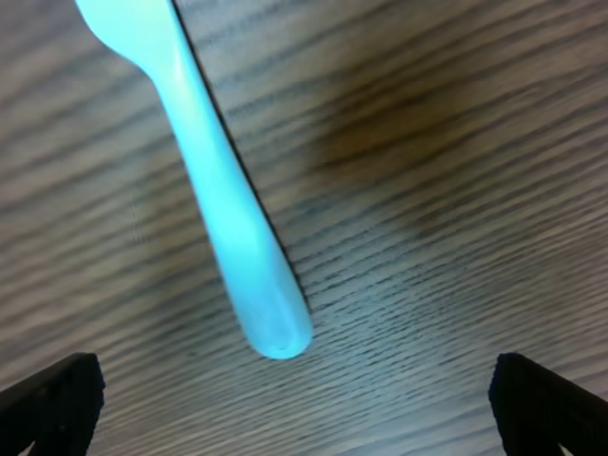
Are my finger tips less than 0.23 m off from the white plastic utensil? Reply YES or NO.
=> YES
